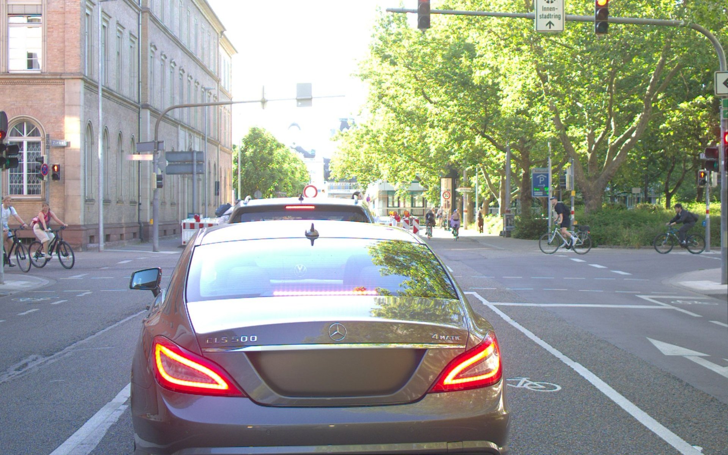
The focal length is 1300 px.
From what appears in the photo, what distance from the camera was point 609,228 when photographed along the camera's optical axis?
50.8m

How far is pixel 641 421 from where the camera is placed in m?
9.38

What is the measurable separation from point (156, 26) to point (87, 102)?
1322 centimetres

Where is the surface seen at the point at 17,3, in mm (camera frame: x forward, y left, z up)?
(44352, 11752, 7423)

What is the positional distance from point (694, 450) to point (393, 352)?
3.40 m

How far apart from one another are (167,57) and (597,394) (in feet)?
167

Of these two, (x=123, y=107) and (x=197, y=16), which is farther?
(x=197, y=16)

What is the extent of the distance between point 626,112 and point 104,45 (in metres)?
22.1

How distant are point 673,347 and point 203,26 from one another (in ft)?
198

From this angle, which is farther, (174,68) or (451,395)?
(174,68)

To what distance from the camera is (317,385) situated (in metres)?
5.68

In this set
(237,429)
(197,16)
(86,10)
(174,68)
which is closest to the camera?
(237,429)

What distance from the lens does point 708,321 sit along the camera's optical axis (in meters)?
18.6

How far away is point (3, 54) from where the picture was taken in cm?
4433

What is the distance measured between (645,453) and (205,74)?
219ft

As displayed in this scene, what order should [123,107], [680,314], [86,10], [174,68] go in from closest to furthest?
[680,314] → [86,10] → [123,107] → [174,68]

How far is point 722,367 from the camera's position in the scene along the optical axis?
1290 cm

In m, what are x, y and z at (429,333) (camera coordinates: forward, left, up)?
(5.87, -0.31, -0.50)

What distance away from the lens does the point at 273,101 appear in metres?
48.0

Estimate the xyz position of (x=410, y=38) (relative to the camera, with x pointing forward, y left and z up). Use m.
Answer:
(69.92, -2.63, 9.87)

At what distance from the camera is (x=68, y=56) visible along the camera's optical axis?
44297mm

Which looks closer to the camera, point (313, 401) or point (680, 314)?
point (313, 401)

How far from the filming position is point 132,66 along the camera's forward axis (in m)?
52.8
